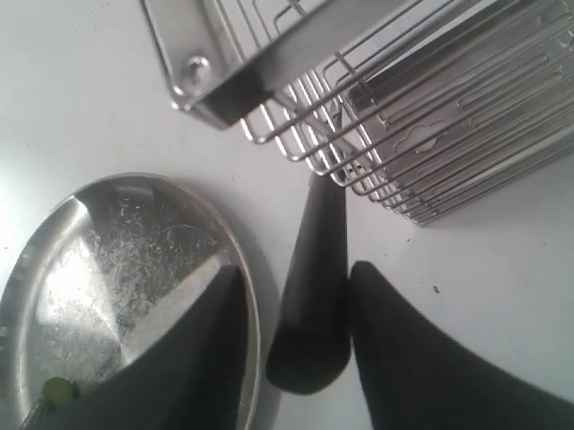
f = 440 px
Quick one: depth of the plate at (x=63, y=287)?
38.2 cm.
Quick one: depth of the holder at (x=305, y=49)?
9.0 cm.
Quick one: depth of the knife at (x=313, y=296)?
11.0 cm.
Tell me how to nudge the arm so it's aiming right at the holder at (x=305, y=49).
0.4 cm right; 6.9 cm up.
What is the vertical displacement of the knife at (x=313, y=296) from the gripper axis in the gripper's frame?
1.1 cm up.
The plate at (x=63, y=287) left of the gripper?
Yes.
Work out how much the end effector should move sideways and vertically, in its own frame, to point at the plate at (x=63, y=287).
18.7 cm left; 13.3 cm down.
